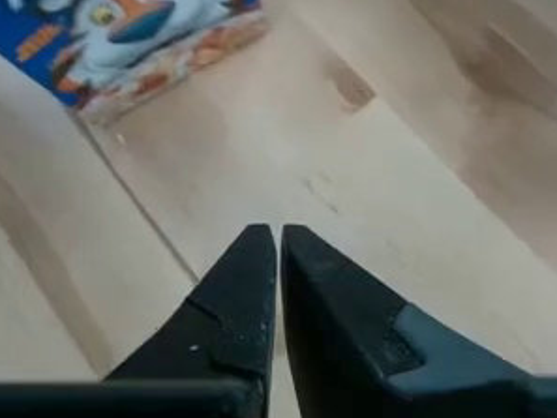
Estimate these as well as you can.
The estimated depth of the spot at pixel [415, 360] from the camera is 6.3 cm.
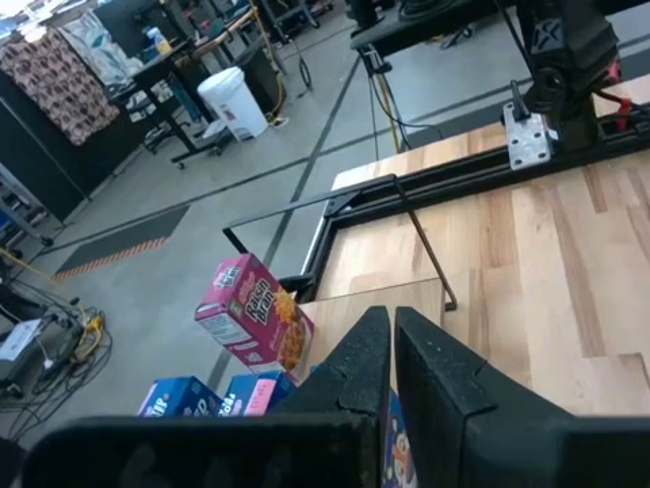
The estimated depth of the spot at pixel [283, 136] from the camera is 394.8 cm.
